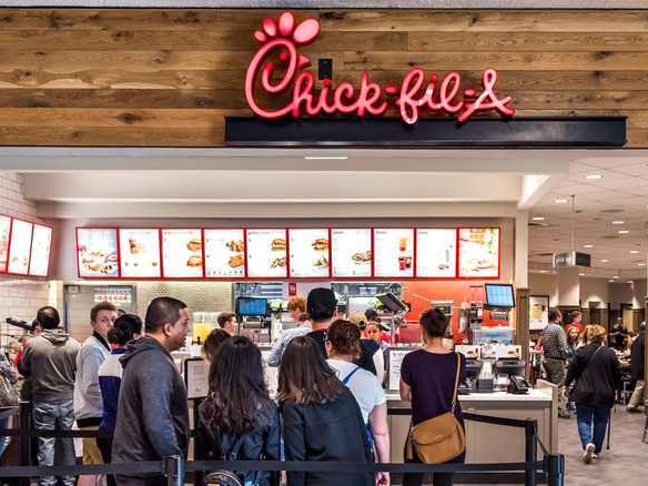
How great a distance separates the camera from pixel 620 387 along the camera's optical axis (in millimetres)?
14188

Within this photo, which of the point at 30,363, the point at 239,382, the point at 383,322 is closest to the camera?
the point at 239,382

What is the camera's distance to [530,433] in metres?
4.15

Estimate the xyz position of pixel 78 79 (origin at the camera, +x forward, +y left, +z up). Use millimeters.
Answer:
(4876, 1554, 1037)

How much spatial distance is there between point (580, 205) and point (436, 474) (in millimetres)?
7060

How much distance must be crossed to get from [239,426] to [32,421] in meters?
3.97

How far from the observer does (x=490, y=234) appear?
9.57 metres

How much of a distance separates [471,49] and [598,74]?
0.83m

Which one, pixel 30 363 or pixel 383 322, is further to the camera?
pixel 383 322

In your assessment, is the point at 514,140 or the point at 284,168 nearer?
the point at 514,140

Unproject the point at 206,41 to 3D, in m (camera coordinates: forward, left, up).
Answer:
(4.83, 0.74, 1.27)

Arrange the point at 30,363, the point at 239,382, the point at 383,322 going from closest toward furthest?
the point at 239,382
the point at 30,363
the point at 383,322

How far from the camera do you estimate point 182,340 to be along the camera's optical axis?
11.8ft

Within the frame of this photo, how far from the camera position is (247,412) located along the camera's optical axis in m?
3.30

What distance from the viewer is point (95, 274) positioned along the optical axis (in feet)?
32.6

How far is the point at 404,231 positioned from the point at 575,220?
13.8ft

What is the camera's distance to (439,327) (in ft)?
15.6

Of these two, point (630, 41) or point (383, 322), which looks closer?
point (630, 41)

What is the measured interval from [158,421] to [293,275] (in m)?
6.47

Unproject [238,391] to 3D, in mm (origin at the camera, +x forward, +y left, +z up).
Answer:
(3309, 373, -644)

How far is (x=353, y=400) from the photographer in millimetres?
3308

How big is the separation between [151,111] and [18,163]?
241 centimetres

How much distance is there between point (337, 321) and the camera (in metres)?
4.15
